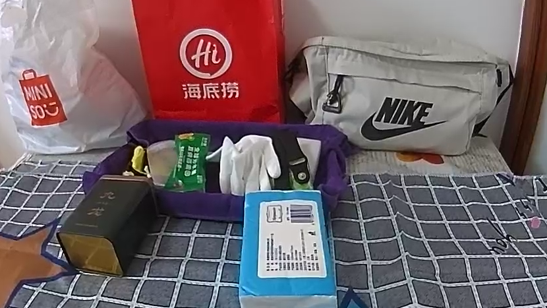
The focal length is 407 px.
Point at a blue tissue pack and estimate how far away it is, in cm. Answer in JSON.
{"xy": [288, 260], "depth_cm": 38.0}
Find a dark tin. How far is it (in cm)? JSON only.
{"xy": [109, 231], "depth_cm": 42.7}
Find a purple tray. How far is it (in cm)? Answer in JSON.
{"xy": [198, 208], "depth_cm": 51.8}
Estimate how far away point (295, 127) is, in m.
0.643
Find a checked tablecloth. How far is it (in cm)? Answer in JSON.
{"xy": [455, 255], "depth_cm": 42.8}
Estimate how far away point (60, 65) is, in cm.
57.3
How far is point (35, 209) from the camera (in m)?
0.576
